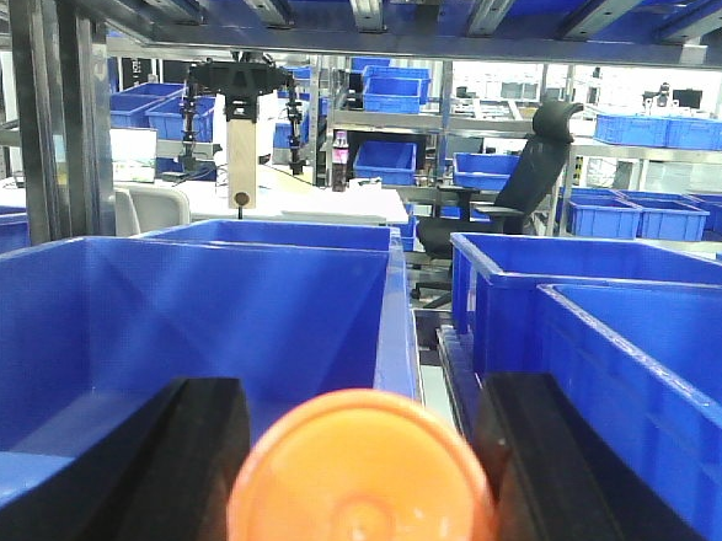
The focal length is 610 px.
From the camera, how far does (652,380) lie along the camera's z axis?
1.140 ft

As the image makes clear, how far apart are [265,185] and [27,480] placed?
1.87 metres

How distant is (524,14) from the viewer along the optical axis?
34.55 inches

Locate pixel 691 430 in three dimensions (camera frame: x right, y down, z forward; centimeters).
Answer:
(16.2, 7.8, 30.5)

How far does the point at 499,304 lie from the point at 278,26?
1.795 feet

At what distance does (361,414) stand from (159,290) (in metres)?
0.56

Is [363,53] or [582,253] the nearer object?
[363,53]

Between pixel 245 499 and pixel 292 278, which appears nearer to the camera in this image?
pixel 245 499

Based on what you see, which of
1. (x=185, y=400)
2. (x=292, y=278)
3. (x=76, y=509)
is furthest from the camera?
(x=292, y=278)

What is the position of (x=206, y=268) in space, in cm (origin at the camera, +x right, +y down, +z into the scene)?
(-15.6, -0.2, 61.2)

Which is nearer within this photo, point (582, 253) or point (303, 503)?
point (303, 503)

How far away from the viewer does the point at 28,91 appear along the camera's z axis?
0.78 metres

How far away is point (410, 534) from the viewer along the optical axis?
0.300 ft

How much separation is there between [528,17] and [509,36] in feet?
0.12

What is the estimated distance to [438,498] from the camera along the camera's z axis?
9.3 centimetres

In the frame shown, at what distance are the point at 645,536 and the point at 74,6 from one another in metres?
0.87

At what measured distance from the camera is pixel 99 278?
0.62 m

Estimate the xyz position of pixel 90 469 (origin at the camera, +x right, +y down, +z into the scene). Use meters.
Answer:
(-0.037, 0.027, 0.085)

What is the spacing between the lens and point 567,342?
499mm

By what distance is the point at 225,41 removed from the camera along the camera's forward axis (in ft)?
2.95

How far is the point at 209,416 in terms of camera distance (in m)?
0.10

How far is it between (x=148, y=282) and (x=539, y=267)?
670 millimetres

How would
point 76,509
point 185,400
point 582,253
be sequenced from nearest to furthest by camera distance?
point 76,509, point 185,400, point 582,253
